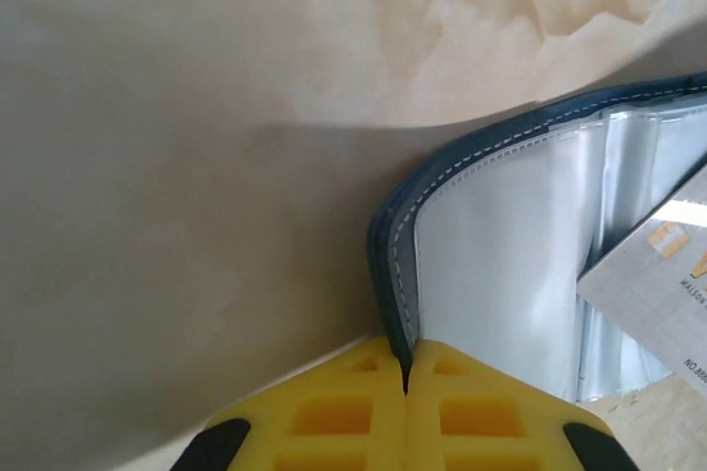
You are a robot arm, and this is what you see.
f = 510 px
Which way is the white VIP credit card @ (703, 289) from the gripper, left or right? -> Right.
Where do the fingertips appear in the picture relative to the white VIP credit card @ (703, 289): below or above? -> Below.
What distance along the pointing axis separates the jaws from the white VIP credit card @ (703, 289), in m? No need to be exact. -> 0.05 metres.
